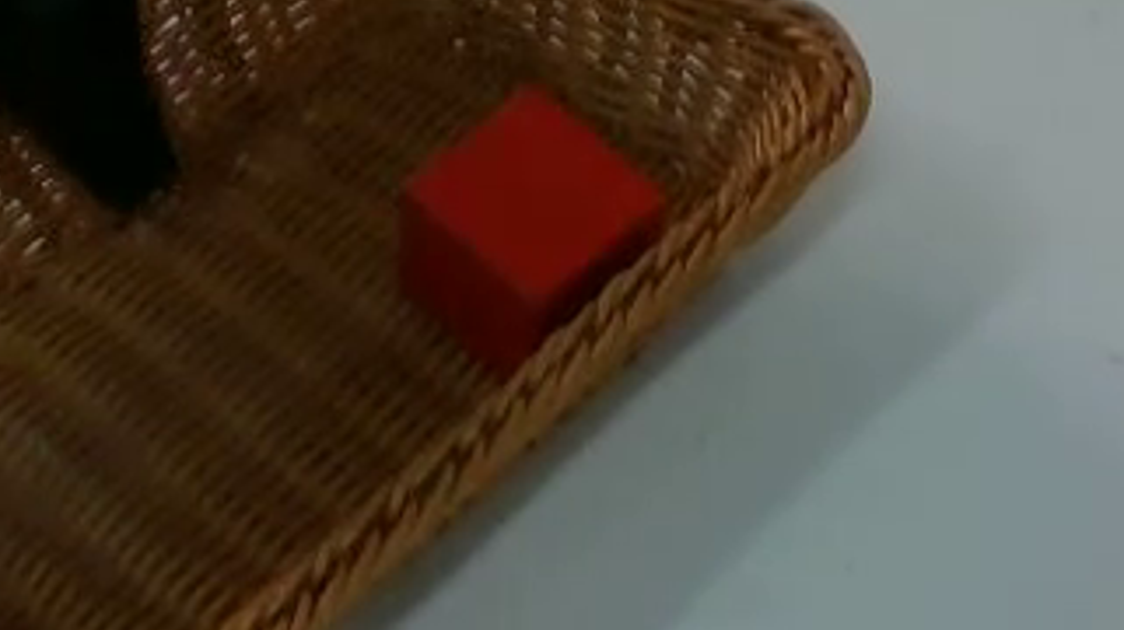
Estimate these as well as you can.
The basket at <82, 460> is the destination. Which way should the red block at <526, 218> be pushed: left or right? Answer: left
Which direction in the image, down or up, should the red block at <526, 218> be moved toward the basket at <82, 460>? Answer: down
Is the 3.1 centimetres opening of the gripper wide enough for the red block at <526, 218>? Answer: no
